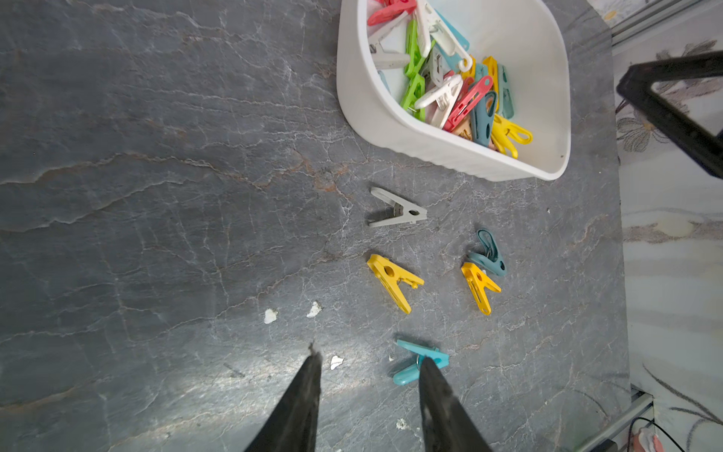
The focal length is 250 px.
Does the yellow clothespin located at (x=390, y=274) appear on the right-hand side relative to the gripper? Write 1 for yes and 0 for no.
1
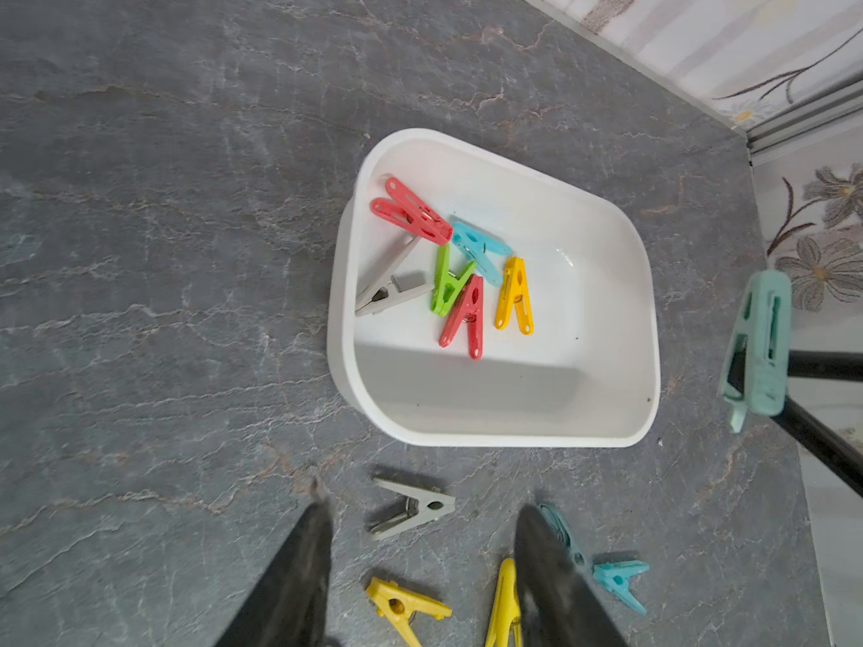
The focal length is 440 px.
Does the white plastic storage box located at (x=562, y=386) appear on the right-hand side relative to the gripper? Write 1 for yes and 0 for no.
1
